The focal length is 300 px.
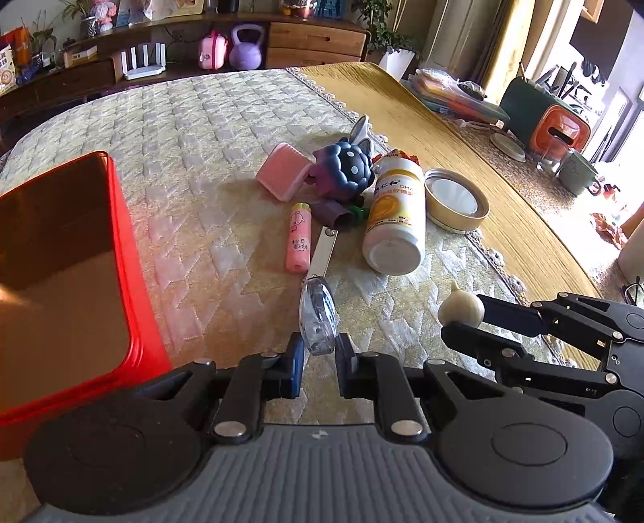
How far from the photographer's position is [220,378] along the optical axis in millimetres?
84

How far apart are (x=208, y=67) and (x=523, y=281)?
1.626m

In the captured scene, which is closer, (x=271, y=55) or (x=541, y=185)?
(x=541, y=185)

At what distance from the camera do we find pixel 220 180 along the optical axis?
0.854 ft

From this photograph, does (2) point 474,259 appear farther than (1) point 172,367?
Yes

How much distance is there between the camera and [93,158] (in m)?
0.171

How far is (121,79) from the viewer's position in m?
1.145

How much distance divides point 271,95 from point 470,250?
0.351 meters

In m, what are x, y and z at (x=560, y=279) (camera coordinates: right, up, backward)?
(0.280, -0.013, -0.266)

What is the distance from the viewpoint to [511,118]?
48.5 cm

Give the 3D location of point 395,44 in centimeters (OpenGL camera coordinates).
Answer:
(40.7, 118.8, -124.2)

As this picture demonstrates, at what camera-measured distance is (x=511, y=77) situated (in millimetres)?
1110

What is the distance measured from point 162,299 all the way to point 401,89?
533 mm

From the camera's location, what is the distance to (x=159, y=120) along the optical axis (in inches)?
12.47

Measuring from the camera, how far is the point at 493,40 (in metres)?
1.011

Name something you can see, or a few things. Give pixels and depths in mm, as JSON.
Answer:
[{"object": "gold-rimmed round lid", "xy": [457, 202], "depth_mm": 269}, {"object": "pink printed tube", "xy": [298, 237], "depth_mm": 214}, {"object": "white-and-yellow plastic bottle", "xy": [396, 213], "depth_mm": 202}, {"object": "bench", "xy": [463, 132], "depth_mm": 459}, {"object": "pink ribbed block", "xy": [283, 173], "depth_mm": 245}, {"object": "flat metal strip", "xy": [325, 249], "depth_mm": 218}]

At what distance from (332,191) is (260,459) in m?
0.215

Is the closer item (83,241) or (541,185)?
(83,241)
